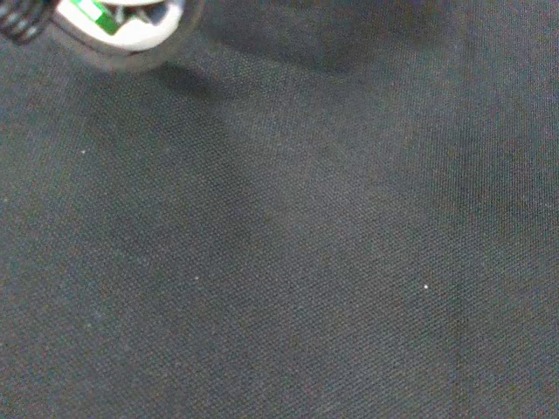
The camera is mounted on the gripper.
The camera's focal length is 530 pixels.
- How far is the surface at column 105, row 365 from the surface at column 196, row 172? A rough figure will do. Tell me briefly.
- About 5 centimetres, straight-line.
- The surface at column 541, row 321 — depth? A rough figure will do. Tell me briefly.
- It's about 13 centimetres away.
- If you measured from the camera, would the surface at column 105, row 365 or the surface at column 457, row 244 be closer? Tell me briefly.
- The surface at column 105, row 365, I think.
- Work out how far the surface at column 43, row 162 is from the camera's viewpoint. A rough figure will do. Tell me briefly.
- That's 12 centimetres.
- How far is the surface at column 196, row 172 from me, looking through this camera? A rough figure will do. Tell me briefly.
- Looks like 13 centimetres.
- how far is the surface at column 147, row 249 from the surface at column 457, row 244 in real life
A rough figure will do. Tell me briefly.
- ~7 centimetres
